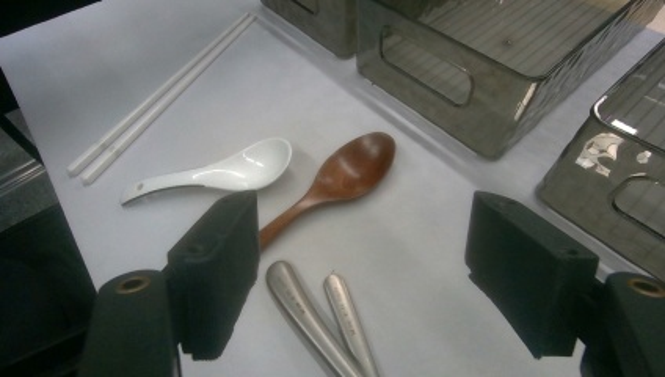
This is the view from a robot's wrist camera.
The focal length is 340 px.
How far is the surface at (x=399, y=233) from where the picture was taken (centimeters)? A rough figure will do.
23 cm
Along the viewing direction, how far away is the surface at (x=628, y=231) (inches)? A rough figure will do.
8 in
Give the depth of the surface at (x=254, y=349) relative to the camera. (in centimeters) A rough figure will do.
19 cm
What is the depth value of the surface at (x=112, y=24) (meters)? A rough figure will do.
0.39 m
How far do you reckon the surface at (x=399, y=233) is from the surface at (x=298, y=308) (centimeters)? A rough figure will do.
8 cm
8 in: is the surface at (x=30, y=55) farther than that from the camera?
yes
